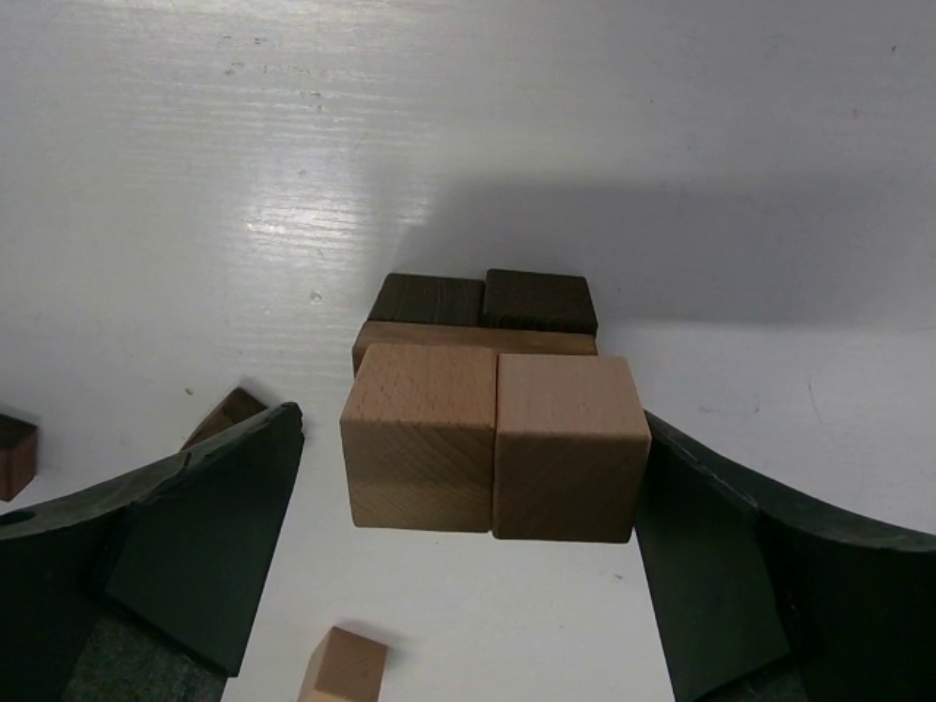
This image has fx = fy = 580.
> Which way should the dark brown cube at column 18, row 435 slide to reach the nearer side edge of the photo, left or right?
Left
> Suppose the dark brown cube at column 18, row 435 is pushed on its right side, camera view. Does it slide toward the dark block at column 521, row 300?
No
